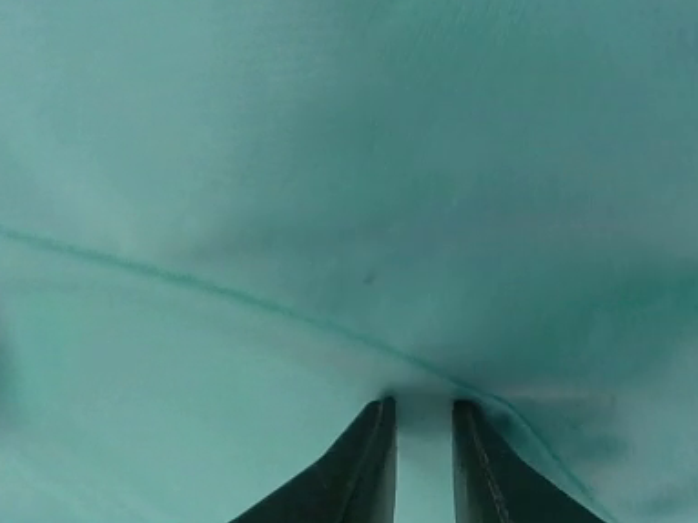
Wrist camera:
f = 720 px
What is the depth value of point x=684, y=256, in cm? 11.5 centimeters
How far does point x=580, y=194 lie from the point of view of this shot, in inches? 4.5 inches
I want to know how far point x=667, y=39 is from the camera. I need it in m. 0.097 meters
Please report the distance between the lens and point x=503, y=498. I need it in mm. 86 millimeters
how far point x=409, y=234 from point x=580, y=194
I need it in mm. 30 millimeters
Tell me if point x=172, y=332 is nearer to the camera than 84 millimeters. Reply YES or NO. NO
